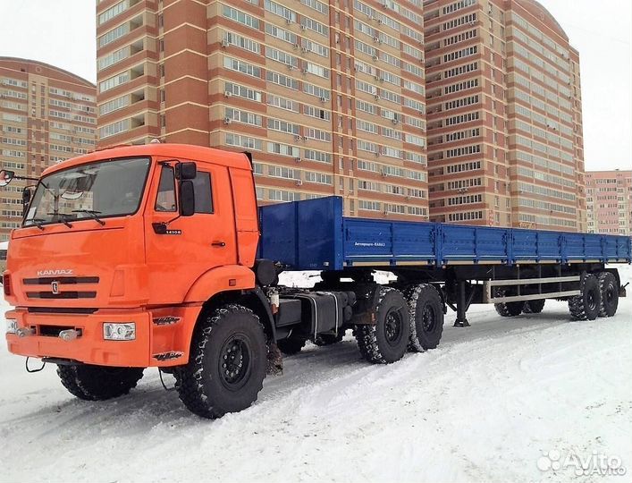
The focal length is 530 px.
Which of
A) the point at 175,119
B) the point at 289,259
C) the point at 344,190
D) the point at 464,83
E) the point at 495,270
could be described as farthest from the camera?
the point at 464,83

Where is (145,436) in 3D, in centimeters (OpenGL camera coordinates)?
(-177, -202, -548)

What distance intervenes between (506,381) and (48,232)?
5.98 m

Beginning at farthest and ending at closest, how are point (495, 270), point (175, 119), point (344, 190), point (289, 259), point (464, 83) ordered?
point (464, 83), point (344, 190), point (175, 119), point (495, 270), point (289, 259)

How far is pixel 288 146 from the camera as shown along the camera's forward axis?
2149 inches

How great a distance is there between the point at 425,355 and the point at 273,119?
46.2m

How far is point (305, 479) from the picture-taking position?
4246 millimetres

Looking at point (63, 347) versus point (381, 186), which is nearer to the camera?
point (63, 347)

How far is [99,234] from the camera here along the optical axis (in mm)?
5285

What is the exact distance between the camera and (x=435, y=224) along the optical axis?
33.6ft

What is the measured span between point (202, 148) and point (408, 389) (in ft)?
13.2

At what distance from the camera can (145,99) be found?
51156 millimetres

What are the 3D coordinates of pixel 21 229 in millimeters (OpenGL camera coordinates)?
(-3333, 137, -5996)

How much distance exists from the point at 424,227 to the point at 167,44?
47628mm

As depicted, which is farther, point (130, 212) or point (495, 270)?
point (495, 270)

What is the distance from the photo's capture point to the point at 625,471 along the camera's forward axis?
4.13 metres

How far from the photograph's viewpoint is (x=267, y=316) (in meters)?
6.81

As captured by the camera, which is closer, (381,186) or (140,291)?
(140,291)

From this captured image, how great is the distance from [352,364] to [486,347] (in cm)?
281

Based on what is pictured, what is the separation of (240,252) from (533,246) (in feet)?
29.9

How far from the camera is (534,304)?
54.3 ft

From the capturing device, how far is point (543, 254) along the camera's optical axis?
43.9ft

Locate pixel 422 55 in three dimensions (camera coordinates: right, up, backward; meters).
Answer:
(14.73, 25.68, -73.25)
